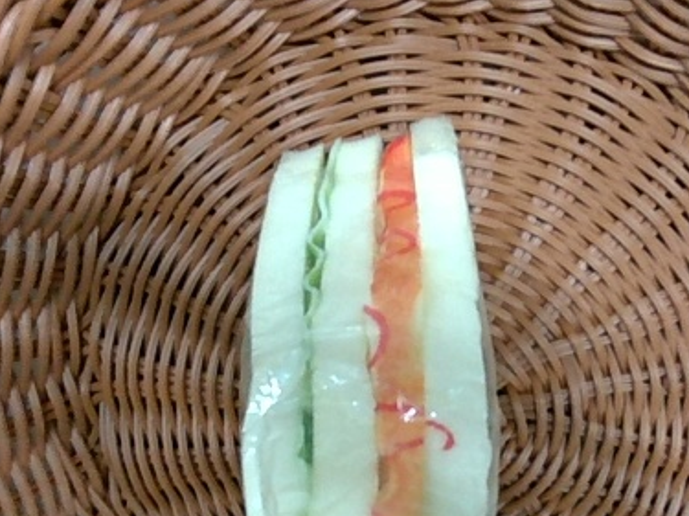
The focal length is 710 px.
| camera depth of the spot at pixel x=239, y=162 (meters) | 0.216 |
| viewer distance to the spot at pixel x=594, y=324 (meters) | 0.202 |
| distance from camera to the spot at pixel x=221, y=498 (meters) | 0.224 |
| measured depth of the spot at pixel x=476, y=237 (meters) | 0.206 |
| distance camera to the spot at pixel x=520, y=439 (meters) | 0.208 |
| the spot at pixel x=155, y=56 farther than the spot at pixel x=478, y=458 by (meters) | 0.067 |
